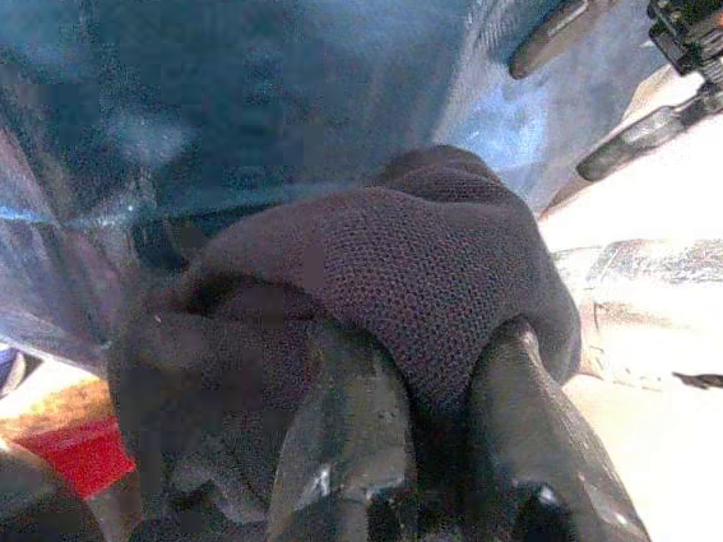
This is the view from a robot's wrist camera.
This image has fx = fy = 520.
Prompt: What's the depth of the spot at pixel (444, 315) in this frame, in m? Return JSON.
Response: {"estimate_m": 0.071}

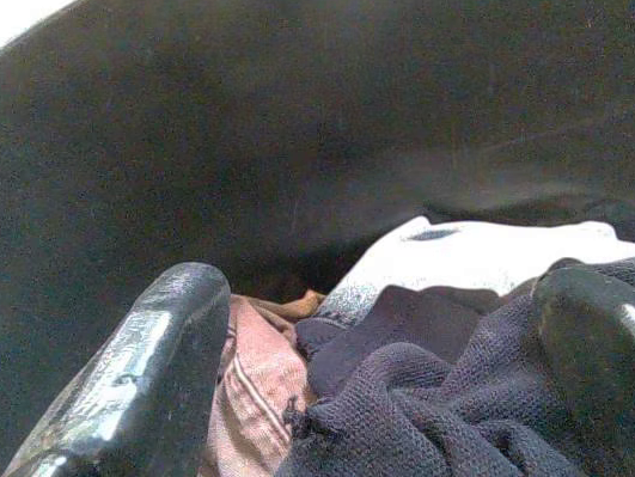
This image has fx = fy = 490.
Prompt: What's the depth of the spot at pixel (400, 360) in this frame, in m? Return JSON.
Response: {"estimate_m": 0.105}

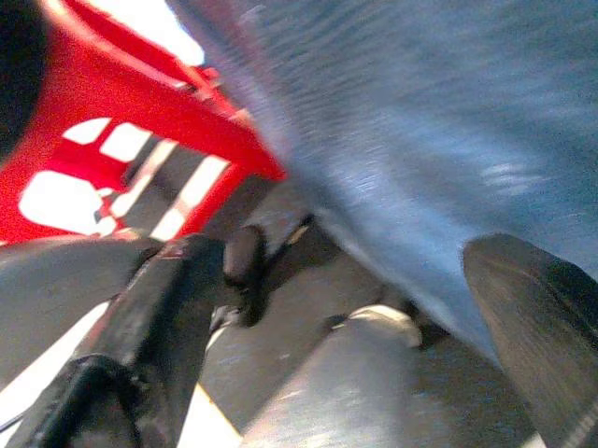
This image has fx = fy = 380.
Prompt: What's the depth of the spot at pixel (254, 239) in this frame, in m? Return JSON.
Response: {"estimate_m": 0.705}

